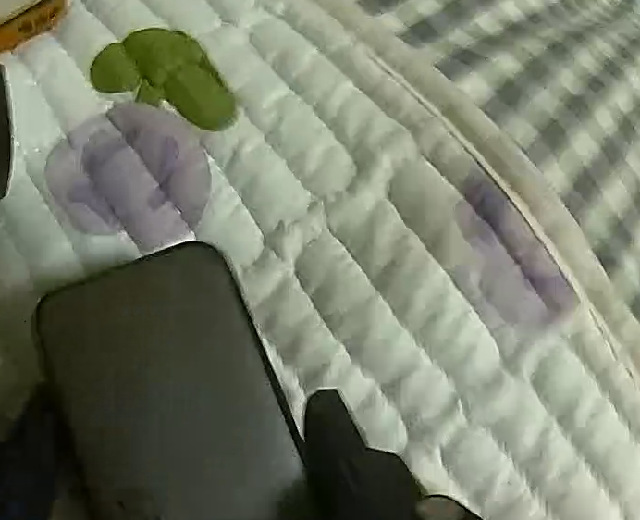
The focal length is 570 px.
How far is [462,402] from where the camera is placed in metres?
0.134

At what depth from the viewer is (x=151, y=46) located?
0.509ft

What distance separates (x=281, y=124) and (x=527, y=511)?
11.9cm

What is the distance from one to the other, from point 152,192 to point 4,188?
0.038 m

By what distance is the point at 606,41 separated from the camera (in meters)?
0.207

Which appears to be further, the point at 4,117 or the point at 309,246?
the point at 309,246

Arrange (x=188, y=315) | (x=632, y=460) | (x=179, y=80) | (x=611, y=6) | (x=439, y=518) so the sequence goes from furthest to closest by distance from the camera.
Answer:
(x=611, y=6) → (x=179, y=80) → (x=632, y=460) → (x=188, y=315) → (x=439, y=518)

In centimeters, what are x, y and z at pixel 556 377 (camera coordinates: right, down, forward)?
(6.0, 2.9, 13.2)

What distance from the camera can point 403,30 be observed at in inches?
6.78

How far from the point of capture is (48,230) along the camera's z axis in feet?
0.432

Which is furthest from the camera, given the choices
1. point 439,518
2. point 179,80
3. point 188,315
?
point 179,80

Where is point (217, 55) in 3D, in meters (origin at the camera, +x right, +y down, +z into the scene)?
(-0.027, -0.058, 0.154)

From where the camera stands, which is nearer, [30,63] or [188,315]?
[188,315]

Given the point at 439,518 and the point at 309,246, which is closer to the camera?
the point at 439,518

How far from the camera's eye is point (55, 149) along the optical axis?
14.1 centimetres

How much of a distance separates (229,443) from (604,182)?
13.6 cm

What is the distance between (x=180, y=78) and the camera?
15.1 cm

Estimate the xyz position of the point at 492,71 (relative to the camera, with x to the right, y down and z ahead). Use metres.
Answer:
(0.057, -0.058, 0.170)

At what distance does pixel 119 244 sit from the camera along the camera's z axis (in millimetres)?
135

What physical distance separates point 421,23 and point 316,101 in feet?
0.186

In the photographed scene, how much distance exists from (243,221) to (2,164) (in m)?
0.060

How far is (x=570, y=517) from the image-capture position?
0.129m
